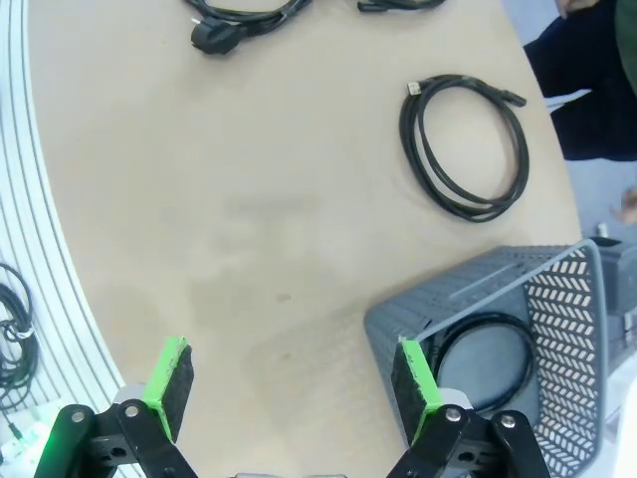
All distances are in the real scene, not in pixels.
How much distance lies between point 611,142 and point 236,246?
0.794m

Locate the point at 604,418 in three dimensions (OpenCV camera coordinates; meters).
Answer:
(0.338, 0.201, 0.295)

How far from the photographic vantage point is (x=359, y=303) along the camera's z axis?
35.9 centimetres

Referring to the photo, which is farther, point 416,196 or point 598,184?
point 598,184

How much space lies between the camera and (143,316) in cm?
32.1

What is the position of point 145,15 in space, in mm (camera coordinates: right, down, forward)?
(-185, -249, 300)

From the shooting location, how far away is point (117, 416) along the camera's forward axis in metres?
0.087

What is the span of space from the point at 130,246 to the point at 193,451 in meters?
0.228

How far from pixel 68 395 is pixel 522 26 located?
75.36 inches

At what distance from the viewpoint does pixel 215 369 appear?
0.337m

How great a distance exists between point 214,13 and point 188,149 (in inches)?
5.70

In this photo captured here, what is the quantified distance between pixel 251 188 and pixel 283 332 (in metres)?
0.141

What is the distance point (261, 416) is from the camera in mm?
347

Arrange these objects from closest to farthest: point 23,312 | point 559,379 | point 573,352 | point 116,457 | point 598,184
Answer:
point 116,457 → point 23,312 → point 573,352 → point 559,379 → point 598,184

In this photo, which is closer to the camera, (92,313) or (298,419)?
(92,313)

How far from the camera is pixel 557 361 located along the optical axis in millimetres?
359

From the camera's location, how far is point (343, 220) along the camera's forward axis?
351 millimetres

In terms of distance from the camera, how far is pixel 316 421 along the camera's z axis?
35.8cm

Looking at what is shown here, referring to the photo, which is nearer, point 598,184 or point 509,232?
point 509,232

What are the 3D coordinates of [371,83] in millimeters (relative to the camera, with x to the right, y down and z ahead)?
(55, -172, 348)

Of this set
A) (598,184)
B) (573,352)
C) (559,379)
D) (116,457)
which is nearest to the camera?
(116,457)

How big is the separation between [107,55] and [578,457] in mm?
725

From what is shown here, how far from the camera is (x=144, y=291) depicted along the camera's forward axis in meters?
0.321
